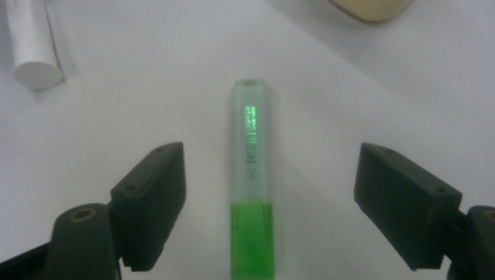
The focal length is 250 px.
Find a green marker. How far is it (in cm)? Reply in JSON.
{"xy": [251, 222], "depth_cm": 13.9}
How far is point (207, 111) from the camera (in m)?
0.179
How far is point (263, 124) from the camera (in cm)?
15.9
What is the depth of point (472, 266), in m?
0.059
